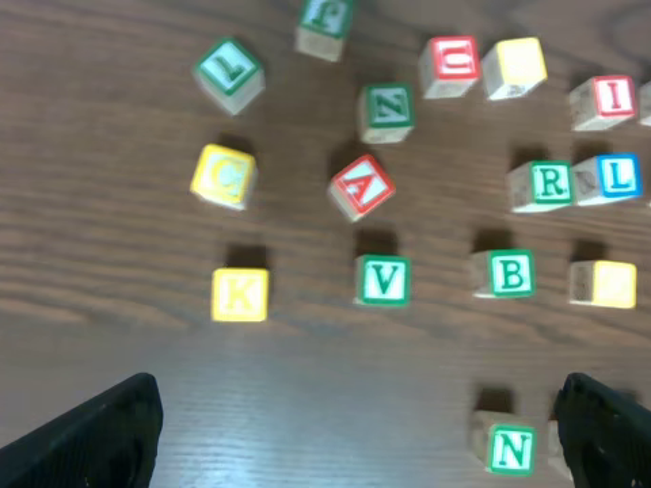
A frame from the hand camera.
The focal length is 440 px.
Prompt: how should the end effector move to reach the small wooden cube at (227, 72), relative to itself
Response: Left 7.8 centimeters / up 4.9 centimeters / forward 21.6 centimeters.

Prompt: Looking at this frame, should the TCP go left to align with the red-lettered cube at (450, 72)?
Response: No.

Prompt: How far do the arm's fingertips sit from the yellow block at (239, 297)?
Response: ~17.5 centimeters.

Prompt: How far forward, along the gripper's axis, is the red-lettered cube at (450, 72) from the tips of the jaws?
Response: ~23.9 centimeters.

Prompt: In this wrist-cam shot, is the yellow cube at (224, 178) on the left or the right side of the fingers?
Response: Left.

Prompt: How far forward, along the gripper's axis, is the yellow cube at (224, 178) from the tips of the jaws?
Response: ~18.2 centimeters.

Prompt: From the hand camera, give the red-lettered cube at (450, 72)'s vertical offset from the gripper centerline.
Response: Up 4.7 centimeters.

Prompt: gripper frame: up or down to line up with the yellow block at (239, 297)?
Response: Down.

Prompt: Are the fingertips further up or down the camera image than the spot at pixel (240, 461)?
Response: Up.

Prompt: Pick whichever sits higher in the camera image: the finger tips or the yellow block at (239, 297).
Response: The yellow block at (239, 297).

